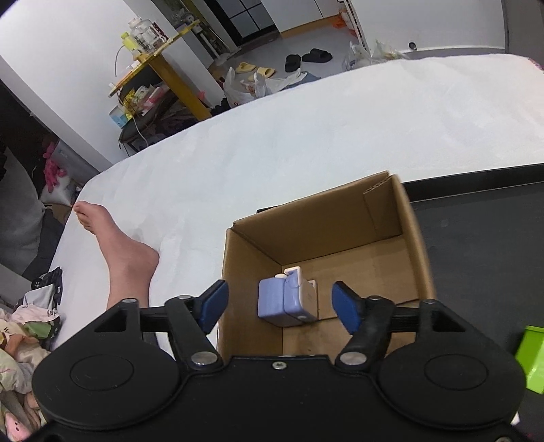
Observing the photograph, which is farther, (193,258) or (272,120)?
(272,120)

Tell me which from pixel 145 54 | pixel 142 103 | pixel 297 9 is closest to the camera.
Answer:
pixel 145 54

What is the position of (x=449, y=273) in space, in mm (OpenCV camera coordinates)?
(164, 46, 203)

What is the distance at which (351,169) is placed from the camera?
333 mm

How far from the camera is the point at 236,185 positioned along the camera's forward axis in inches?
16.89

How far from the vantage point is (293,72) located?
150.3 cm

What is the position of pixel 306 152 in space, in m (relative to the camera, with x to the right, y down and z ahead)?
(0.042, -0.117, 0.392)

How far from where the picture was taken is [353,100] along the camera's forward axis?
405mm

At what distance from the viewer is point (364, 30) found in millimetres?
983

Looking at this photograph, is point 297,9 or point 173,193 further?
point 297,9

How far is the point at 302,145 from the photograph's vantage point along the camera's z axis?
404 mm

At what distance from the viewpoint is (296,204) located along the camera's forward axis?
0.206 m

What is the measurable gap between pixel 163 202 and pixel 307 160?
0.345 metres

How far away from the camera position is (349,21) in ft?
4.377

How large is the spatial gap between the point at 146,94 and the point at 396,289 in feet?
5.358

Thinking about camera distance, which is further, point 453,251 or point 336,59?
point 336,59

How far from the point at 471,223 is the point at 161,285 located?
0.457 metres

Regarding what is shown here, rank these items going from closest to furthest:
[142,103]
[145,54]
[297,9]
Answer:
[145,54]
[142,103]
[297,9]

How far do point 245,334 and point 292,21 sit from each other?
105.44 inches

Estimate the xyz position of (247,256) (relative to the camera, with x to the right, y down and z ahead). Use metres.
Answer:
(-0.030, 0.029, 0.236)

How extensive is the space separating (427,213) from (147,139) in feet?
5.010

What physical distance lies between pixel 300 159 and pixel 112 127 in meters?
1.577

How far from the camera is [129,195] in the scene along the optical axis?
0.662 m
